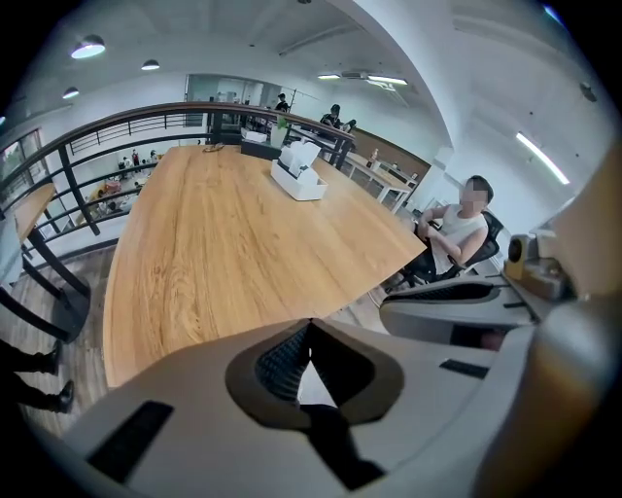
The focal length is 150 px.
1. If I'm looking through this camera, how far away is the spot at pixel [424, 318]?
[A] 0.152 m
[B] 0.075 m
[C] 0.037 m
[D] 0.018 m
B
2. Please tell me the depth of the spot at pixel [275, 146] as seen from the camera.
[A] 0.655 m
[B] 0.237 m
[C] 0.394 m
A
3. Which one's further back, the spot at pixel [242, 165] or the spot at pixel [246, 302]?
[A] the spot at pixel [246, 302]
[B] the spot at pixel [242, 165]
B
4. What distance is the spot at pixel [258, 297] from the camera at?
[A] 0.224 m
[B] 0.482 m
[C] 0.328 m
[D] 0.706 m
A
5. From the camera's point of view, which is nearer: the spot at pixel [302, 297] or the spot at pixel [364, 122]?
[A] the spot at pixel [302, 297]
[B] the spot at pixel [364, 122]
A
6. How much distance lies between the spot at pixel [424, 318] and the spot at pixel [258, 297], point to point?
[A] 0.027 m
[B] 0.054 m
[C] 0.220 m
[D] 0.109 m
C
